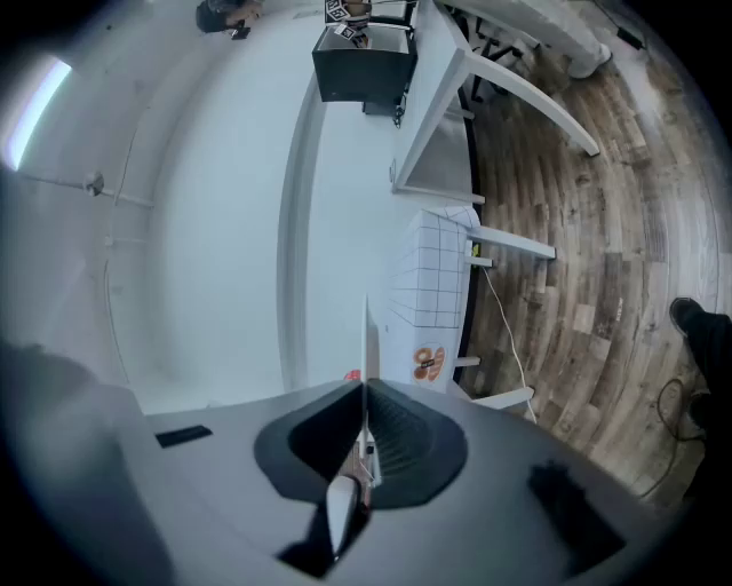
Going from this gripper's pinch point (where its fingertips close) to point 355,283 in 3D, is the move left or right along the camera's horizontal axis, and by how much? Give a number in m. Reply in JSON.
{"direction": "left", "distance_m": 0.076}

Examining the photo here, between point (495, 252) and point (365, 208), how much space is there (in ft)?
3.093

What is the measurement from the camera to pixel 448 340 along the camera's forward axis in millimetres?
564

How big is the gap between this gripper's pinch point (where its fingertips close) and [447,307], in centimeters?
50.0

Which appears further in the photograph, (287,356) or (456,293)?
(287,356)

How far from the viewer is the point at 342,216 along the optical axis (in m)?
1.101

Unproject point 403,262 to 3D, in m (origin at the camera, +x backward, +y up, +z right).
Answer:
(-0.710, 0.120, 0.149)

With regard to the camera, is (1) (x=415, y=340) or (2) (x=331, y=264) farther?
(2) (x=331, y=264)

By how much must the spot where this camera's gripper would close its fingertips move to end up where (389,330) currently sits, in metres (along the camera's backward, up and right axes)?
(-0.794, -0.154, 0.123)

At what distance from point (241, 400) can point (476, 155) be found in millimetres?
2783

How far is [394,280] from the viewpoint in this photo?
87.7 cm

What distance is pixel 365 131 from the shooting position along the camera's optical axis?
1.034 m

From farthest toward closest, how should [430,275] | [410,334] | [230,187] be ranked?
[230,187]
[410,334]
[430,275]

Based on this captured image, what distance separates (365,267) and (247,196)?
940 millimetres

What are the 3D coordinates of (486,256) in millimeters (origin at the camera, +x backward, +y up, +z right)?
(-1107, 252, 871)

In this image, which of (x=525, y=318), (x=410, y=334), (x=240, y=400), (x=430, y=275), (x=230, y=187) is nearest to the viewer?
(x=430, y=275)

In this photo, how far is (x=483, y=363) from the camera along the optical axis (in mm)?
1027

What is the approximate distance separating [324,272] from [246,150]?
1.100 metres

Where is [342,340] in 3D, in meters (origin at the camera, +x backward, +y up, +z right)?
(-1.185, -0.347, -0.177)

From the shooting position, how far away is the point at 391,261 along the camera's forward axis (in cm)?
96.2

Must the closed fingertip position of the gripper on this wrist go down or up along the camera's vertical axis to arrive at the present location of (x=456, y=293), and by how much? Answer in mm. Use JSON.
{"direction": "up", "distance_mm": 46}

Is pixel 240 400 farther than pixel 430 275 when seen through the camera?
Yes

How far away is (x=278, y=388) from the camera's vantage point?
3.504 feet

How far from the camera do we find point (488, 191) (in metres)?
1.024

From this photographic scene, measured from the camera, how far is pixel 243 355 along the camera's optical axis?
3.384 feet

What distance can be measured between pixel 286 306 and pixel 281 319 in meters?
0.102

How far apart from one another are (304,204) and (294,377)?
4.166 feet
